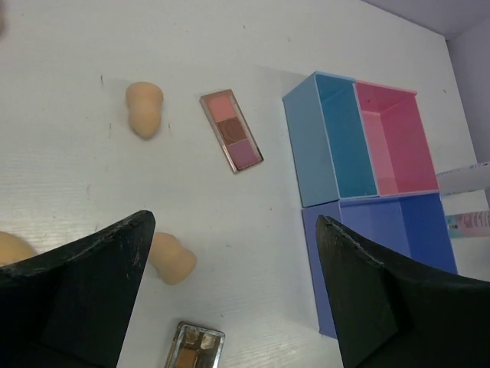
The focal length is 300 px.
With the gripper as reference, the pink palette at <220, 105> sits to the left.
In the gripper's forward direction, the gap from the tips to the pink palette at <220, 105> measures 24.0 cm.
